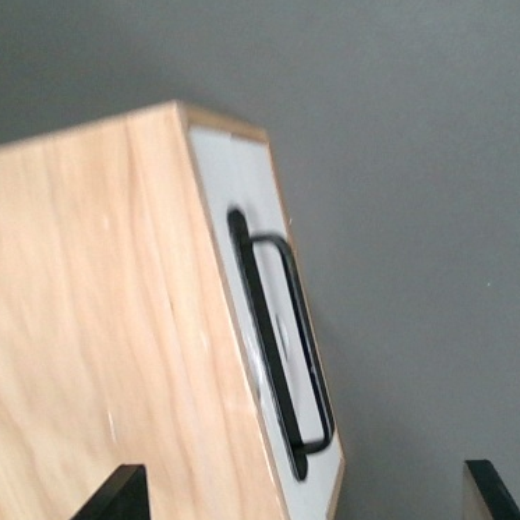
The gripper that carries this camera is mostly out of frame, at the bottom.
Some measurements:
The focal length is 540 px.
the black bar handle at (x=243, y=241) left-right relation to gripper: left
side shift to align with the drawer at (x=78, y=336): left by 15.8 centimeters
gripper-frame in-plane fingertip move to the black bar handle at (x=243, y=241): left by 5.7 centimeters and up by 7.9 centimeters
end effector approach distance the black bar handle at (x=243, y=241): 20.9 centimeters
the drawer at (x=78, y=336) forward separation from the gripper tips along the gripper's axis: 18.2 centimeters
